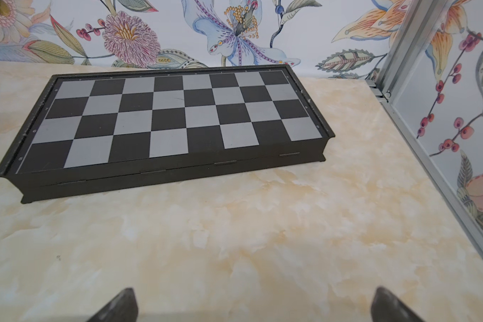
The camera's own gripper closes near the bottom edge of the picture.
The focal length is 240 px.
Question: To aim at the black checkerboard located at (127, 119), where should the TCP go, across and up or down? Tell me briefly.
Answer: You'd go 13.8 cm left and 1.9 cm up.

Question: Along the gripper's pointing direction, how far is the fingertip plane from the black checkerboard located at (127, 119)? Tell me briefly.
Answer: 18.9 cm forward.

